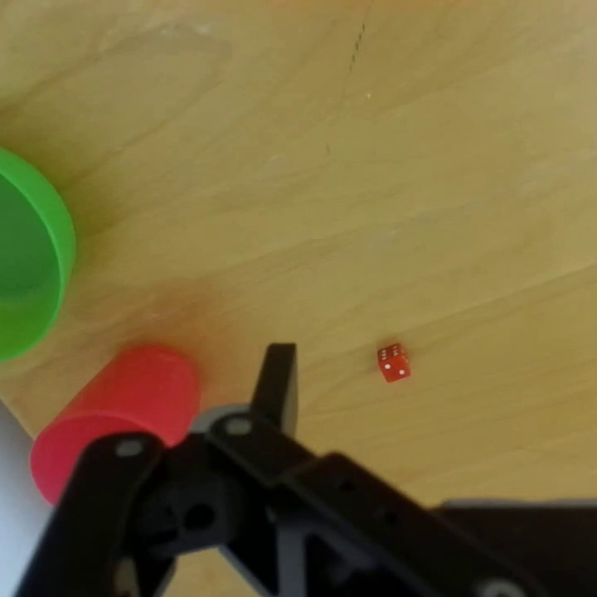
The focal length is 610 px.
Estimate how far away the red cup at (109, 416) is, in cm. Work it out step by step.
Real span ≈ 9.6 cm
Edge pixels: (30, 455), (196, 374)
Span in pixels = √((196 − 30)² + (455 − 374)²) = 185 px
Depth = focal length × real span / span in pixels = 610 × 9.6 / 185 = 31.7 cm
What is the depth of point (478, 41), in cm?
29.2
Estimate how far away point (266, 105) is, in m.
0.305
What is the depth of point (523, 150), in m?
0.315
